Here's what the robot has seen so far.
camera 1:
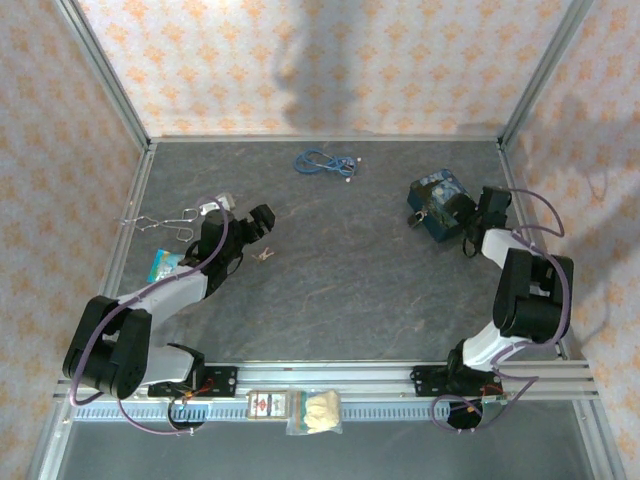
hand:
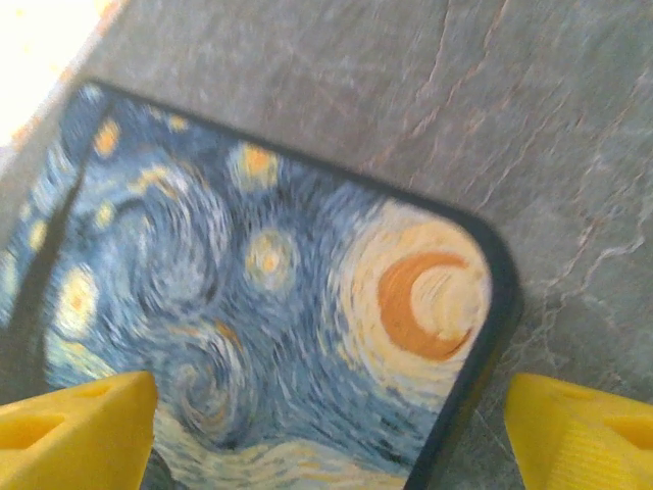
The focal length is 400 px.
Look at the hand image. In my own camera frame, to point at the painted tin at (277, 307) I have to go up.
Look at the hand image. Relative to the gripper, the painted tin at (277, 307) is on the left.
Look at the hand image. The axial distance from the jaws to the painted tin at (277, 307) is 0.6 centimetres.
